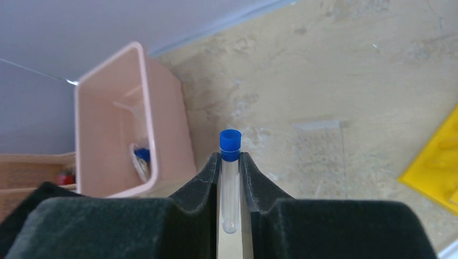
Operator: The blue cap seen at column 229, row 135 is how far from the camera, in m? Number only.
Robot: 0.136
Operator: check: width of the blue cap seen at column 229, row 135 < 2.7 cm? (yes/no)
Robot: Yes.
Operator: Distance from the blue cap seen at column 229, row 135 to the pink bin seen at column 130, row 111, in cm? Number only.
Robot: 55.0
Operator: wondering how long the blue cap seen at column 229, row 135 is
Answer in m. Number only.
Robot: 0.019
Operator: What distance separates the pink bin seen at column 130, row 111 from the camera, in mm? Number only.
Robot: 613
